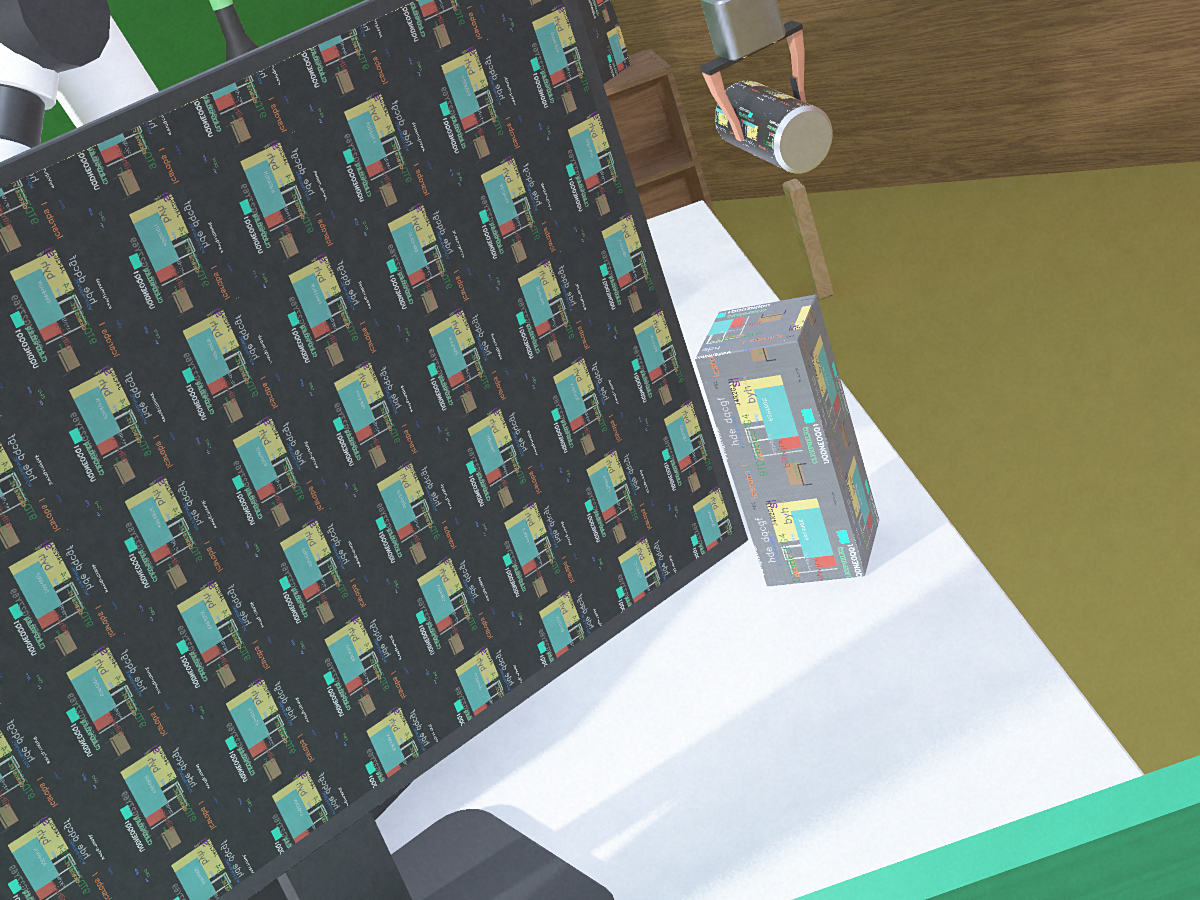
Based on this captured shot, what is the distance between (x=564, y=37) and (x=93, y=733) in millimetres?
423

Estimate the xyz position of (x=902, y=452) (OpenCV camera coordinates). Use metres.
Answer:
(0.501, 0.004, 2.740)

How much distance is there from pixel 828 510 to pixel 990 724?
0.210 m

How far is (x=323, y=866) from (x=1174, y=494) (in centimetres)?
179.3

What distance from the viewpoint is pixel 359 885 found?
0.897 m

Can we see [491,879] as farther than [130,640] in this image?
Yes

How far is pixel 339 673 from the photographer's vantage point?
0.854 metres

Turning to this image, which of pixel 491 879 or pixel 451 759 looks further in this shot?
pixel 451 759

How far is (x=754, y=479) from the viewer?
1112mm

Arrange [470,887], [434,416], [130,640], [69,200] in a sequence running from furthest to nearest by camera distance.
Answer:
[470,887] → [434,416] → [130,640] → [69,200]

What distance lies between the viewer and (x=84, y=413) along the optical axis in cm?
75.1

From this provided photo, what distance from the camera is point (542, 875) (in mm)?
938

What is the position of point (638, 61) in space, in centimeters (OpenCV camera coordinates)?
(5.9, -59.3, 252.8)

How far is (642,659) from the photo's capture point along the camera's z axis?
1122 mm

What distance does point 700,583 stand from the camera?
1.186 meters

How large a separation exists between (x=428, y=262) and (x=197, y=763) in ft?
0.902

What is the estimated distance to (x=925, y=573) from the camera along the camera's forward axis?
1107 mm
